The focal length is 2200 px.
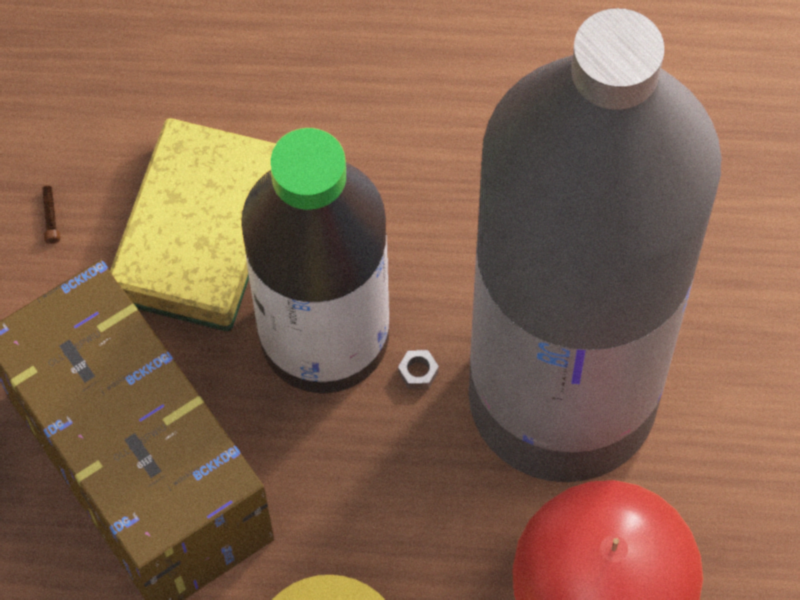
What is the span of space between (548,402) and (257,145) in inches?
8.56

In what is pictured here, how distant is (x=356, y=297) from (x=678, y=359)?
6.94 inches

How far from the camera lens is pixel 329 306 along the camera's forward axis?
0.932 m

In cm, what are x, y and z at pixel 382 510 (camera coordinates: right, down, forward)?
(-0.8, 9.5, 99.8)

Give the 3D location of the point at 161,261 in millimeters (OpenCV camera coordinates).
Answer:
(-111, -18, 1023)

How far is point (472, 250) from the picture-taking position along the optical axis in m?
1.051

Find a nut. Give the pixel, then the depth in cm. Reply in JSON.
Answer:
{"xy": [414, 359], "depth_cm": 102.3}

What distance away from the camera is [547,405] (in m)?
0.921

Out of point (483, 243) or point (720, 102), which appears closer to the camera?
point (483, 243)

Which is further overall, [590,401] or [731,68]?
[731,68]

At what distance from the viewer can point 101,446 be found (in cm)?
93.3

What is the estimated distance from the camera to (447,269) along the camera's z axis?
3.435ft

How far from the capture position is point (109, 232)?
3.466 ft

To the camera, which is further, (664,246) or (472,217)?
(472,217)

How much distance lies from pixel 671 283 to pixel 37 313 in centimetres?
29.1

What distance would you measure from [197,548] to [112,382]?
0.080 metres

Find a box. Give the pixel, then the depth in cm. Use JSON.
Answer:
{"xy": [131, 437], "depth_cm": 93.4}

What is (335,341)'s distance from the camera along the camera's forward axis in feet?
3.175

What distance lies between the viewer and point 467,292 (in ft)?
3.418
